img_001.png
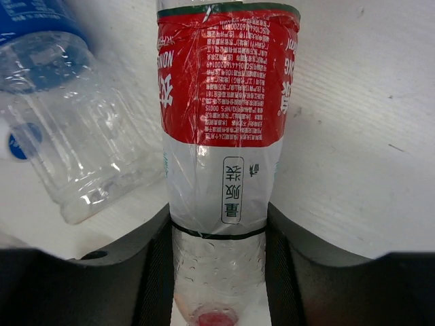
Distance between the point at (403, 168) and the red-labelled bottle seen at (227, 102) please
~130 mm
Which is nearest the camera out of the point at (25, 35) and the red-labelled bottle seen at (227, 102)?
the red-labelled bottle seen at (227, 102)
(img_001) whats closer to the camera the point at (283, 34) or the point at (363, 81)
the point at (283, 34)
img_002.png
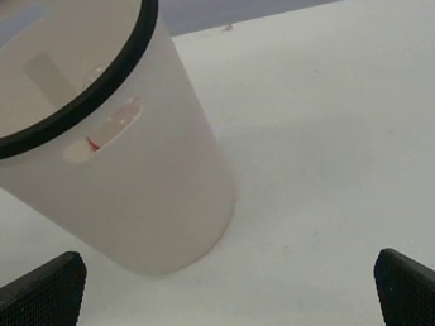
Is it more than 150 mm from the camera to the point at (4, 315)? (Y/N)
N
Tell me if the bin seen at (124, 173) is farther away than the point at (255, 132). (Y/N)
N
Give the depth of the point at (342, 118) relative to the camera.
~533 mm
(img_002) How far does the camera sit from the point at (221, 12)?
~707 mm
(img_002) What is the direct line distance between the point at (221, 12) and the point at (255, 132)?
~230 mm
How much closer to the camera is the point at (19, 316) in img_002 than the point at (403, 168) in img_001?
55 mm
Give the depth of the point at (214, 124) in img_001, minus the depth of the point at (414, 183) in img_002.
-371 mm
